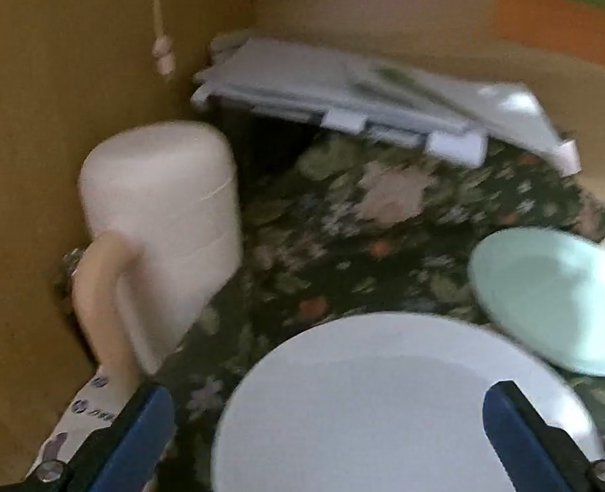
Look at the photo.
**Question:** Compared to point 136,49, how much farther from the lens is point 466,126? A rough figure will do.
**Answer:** 44 mm.

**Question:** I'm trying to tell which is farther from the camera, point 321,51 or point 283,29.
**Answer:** Point 283,29.

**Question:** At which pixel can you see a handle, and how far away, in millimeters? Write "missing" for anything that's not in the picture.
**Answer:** 99,295, 153 mm

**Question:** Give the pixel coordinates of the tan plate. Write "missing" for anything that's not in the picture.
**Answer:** missing

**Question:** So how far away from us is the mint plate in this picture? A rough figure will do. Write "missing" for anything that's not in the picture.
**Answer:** 292 mm.

